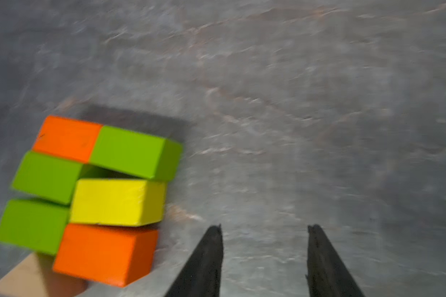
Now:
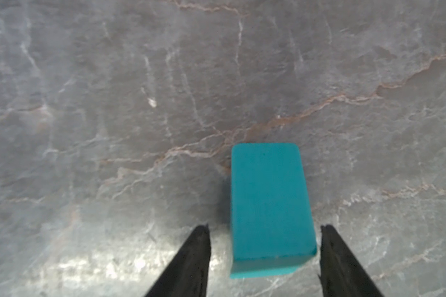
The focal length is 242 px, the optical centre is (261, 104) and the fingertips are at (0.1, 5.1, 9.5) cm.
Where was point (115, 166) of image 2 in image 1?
[415, 147]
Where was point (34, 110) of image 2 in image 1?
[382, 109]
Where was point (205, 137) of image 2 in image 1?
out of view
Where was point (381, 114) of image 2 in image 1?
out of view
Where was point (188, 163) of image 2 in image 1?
out of view
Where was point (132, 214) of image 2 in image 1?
[420, 177]
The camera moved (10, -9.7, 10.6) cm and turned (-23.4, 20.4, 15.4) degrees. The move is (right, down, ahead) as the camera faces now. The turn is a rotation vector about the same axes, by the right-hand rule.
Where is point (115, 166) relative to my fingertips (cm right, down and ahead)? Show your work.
In image 1: (415, 147)
Lens distortion: small
With the camera's turn undone = (415, 147) rotated by (23.4, -20.4, -15.4) degrees = (309, 20)
Shift in x = 309 - 115 = 194 px
Pixels from centre = 309 - 261 = 48 px
Depth = (focal length * move right - pixels from centre * move ahead) / shift = (242 * 10 - 48 * 10.6) / 194 = (2420 - 508.8) / 194 = 1911.2 / 194 = 9.9 cm
Right of the camera = (x - centre x) * depth / focal length = (115 - 261) * 9.9 / 242 = -6.0 cm
Down from the camera = (y - centre y) * depth / focal length = (166 - 104) * 9.9 / 242 = 2.5 cm
From the fingertips = (right, down, depth) - fingertips = (-6.0, 2.5, 9.9) - (0.1, 5.1, 9.5) = (-6.1, -2.6, 0.4) cm
Is that point where the fingertips would close? no
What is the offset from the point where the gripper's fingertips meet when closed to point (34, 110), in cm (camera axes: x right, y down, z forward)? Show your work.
In image 1: (382, 109)
Lens distortion: small
With the camera's turn undone = (382, 109) rotated by (23.4, -20.4, -15.4) degrees = (277, -12)
Shift in x = 277 - 34 = 243 px
Pixels from centre = 277 - 261 = 16 px
Depth = (focal length * move right - pixels from centre * move ahead) / shift = (242 * 10 - 16 * 10.6) / 243 = (2420 - 169.6) / 243 = 2250.4 / 243 = 9.3 cm
Right of the camera = (x - centre x) * depth / focal length = (34 - 261) * 9.3 / 242 = -8.7 cm
Down from the camera = (y - centre y) * depth / focal length = (110 - 104) * 9.3 / 242 = 0.2 cm
From the fingertips = (right, down, depth) - fingertips = (-8.7, 0.2, 9.3) - (0.1, 5.1, 9.5) = (-8.8, -4.9, -0.2) cm
Is that point where the fingertips would close? no
